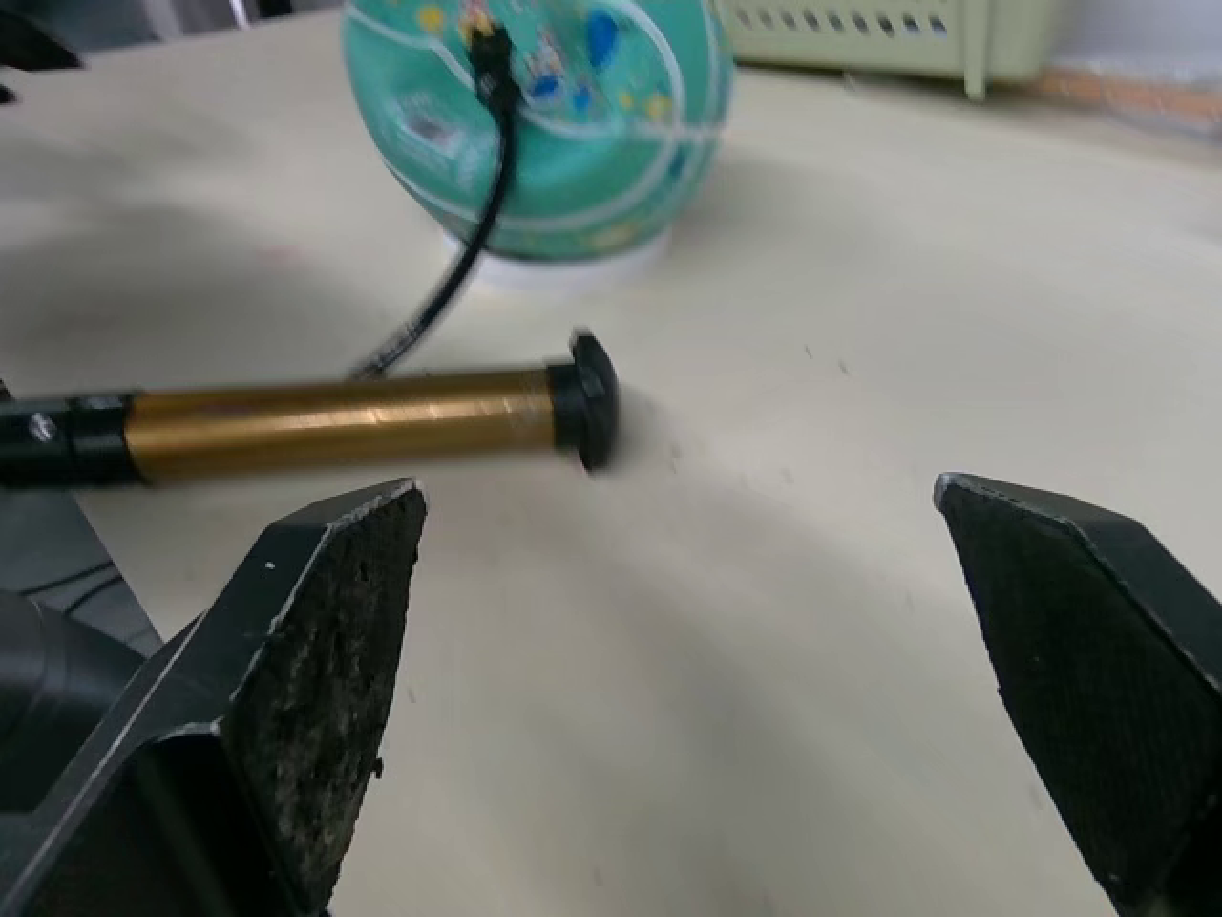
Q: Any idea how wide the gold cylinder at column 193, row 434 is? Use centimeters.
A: 2.5 centimeters.
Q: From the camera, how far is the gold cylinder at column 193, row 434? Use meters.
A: 0.228 meters.
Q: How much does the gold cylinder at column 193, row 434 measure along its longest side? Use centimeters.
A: 13.1 centimeters.
